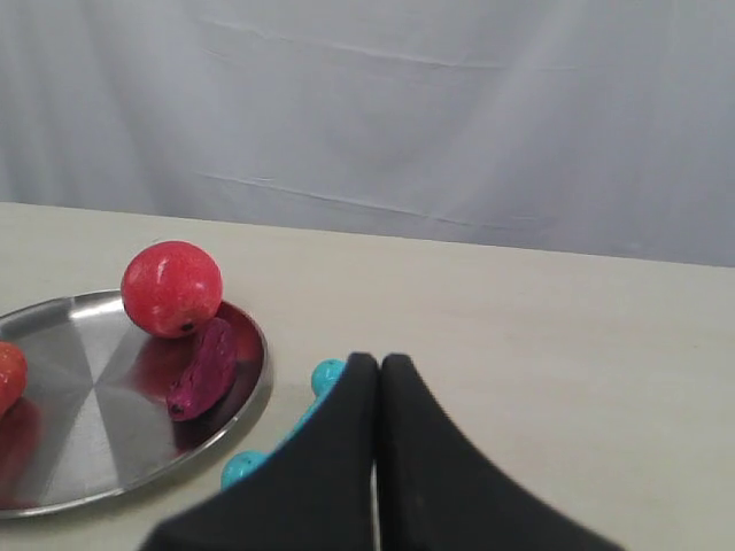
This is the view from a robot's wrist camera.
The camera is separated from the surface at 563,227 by 102 cm.
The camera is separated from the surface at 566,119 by 94 cm.
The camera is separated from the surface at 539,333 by 52 cm.
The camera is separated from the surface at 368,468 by 8 cm.
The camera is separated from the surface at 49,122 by 102 cm.
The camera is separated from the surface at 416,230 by 107 cm.
